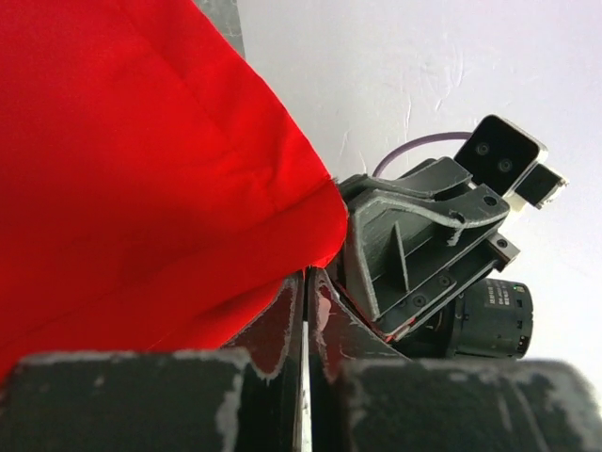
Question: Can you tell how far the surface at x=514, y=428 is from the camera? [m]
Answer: 0.030 metres

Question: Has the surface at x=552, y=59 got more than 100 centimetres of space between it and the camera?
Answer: nope

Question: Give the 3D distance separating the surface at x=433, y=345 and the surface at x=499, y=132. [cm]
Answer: 16.0 centimetres

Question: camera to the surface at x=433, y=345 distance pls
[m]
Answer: 0.305 metres

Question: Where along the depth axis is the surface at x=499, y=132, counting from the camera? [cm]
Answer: 25.4 centimetres

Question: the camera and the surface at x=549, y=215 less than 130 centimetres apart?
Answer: yep

